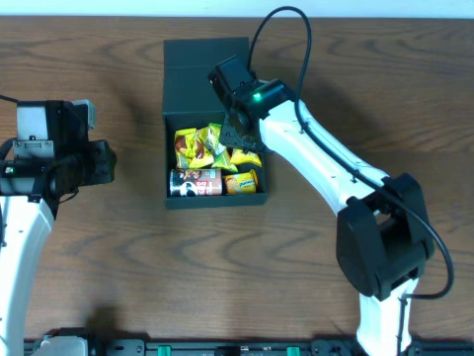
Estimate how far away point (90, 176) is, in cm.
68.3
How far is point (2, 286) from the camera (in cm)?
43.7
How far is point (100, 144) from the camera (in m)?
0.68
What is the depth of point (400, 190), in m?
0.48
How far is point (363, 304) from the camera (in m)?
0.60
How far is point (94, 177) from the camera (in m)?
0.69
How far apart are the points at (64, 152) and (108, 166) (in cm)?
7.2
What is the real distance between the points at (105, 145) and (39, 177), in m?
0.18
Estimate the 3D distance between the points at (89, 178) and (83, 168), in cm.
3.8
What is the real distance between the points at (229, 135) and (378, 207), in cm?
33.7
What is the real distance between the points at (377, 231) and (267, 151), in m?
0.34
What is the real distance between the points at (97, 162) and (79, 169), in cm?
4.7
